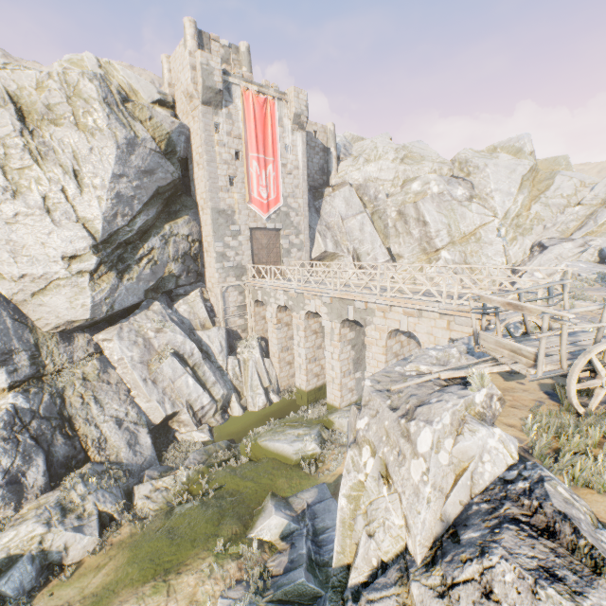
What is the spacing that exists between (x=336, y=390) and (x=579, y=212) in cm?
2521

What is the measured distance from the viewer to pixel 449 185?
96.7ft

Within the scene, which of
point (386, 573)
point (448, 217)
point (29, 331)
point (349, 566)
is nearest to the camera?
point (386, 573)

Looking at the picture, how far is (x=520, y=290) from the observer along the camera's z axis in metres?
5.66

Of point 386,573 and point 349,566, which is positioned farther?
point 349,566

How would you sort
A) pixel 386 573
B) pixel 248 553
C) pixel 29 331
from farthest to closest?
pixel 29 331 > pixel 248 553 > pixel 386 573

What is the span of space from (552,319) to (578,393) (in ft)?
7.27

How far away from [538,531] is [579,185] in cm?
3603

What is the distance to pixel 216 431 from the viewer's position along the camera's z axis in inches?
732

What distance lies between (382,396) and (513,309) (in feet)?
8.15

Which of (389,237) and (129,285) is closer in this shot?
(129,285)

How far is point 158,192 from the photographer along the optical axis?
1991 cm

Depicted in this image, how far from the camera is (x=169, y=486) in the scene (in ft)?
43.9

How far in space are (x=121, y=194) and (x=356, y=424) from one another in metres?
18.5

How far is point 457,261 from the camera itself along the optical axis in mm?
27438

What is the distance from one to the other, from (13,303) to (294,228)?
18750mm

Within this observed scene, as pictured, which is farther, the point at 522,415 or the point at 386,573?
the point at 522,415

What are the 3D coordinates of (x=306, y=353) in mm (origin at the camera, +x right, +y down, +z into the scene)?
(213, 3255, 19469)

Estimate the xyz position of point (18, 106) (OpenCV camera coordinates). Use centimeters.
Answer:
(-1522, -1051, 1620)

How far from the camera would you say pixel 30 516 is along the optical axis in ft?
36.8

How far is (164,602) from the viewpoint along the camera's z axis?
8773 mm

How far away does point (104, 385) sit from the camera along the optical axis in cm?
1648

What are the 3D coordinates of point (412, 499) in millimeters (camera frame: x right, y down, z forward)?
(1173, 2107, 3250)
